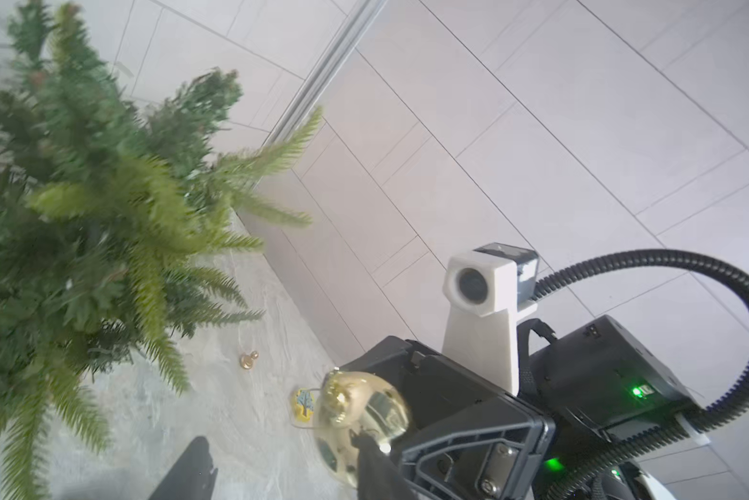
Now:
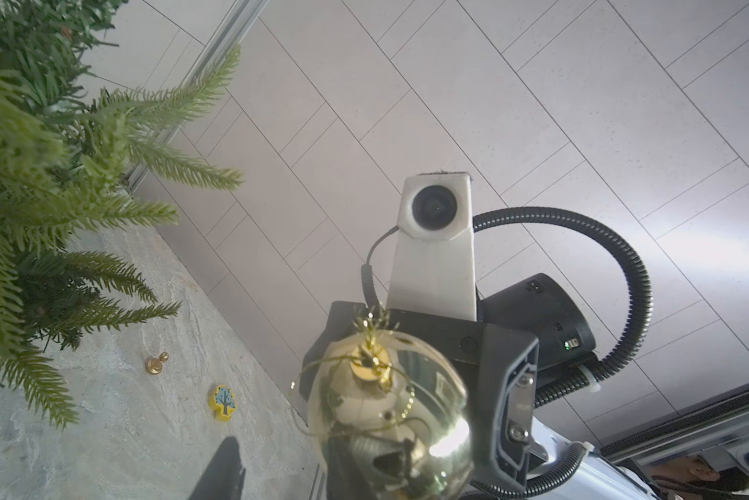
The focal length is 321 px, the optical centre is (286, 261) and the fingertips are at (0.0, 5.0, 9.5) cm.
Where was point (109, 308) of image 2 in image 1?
[214, 310]
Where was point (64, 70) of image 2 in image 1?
[197, 153]
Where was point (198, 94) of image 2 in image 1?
[286, 149]
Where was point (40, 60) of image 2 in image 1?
[184, 148]
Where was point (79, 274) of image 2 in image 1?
[196, 284]
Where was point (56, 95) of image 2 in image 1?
[192, 168]
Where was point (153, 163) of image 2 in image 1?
[248, 206]
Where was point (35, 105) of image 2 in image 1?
[179, 176]
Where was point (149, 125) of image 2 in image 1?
[248, 177]
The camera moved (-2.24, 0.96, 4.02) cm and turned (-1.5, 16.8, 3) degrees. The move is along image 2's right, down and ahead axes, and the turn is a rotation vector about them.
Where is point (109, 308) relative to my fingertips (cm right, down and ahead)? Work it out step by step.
Match in image 1: (214, 310)
Lens distortion: small
With the camera's turn undone = (214, 310) rotated by (1.5, -16.8, -3) degrees = (108, 313)
Disparity in y = 313 - 308 = 5 px, too small to triangulate
Depth ≈ 20.0 cm
Right of the camera ≈ -11.0 cm
Down from the camera ≈ 2.7 cm
From the fingertips = (right, down, depth) - fingertips = (-11.0, 2.7, 20.0) - (0.0, 5.0, 9.5) = (-11.0, -2.3, 10.5) cm
Would the fingertips close on that exact spot? no
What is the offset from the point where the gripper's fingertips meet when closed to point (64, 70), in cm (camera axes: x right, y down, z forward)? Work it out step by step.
Match in image 1: (197, 153)
Lens distortion: small
With the camera's turn undone = (197, 153) rotated by (1.5, -16.8, -3) degrees = (74, 135)
Disparity in y = 135 - 70 = 65 px
Pixels from centre = 135 - 261 = -126 px
Depth = (focal length · move down - pixels from centre · move ahead) / disparity = (321 · 0.96 - (-126) · 4.02) / 65 = (308.16 - (-506.52)) / 65 = 814.68 / 65 = 12.5 cm
Right of the camera ≈ -8.6 cm
Down from the camera ≈ -7.0 cm
From the fingertips = (right, down, depth) - fingertips = (-8.6, -7.0, 12.5) - (0.0, 5.0, 9.5) = (-8.6, -12.0, 3.0) cm
Would the fingertips close on that exact spot? no
